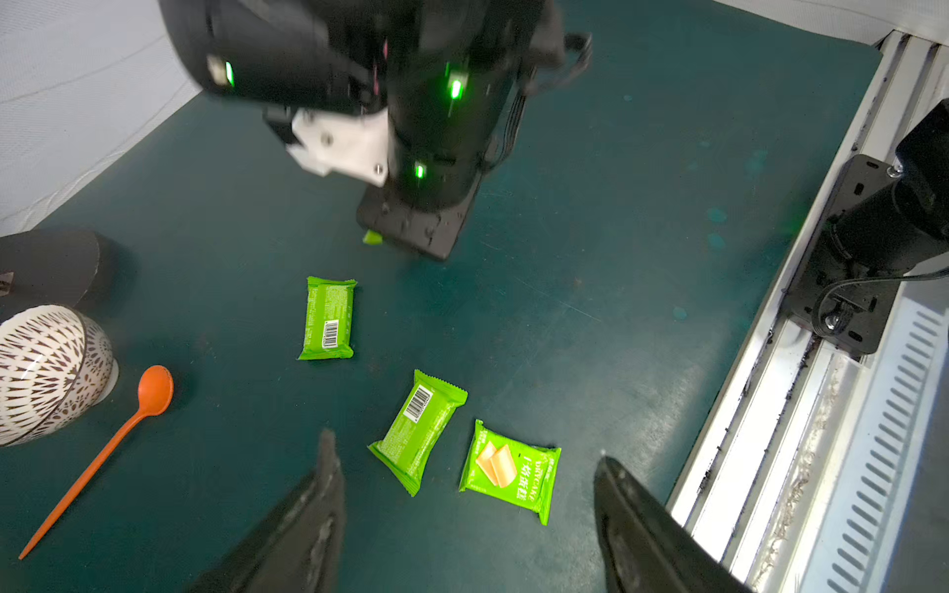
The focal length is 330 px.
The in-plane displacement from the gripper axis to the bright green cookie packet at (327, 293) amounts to 5.5 inches to the left and 2.6 inches down.
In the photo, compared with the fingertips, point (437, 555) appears lower.
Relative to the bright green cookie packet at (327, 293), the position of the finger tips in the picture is lower.
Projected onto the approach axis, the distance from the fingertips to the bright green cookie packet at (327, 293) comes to 9.1 inches.
